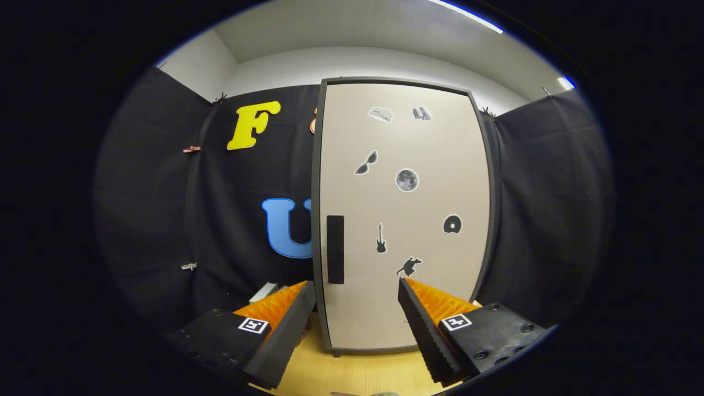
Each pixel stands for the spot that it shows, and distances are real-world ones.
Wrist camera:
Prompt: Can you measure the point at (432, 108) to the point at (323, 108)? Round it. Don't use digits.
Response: twenty-four centimetres

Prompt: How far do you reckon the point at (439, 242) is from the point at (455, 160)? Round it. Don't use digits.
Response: nineteen centimetres

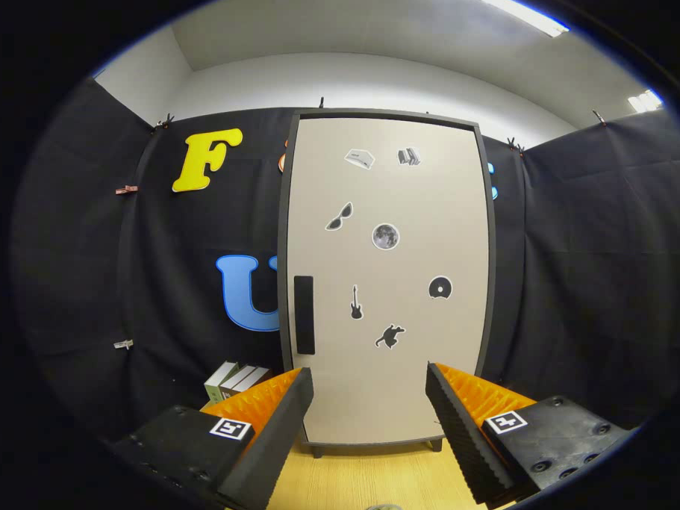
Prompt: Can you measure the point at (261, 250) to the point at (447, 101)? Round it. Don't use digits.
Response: one hundred thirty centimetres

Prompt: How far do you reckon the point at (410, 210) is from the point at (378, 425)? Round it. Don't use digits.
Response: fifty centimetres

